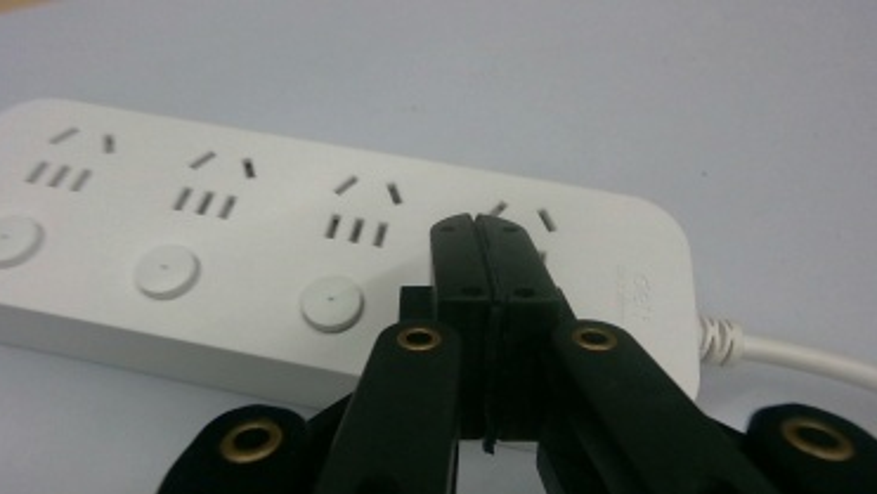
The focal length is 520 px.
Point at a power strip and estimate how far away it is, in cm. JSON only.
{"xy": [187, 251], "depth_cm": 13.5}
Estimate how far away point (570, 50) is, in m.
0.23
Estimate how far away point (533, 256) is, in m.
0.10
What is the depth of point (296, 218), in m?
0.14
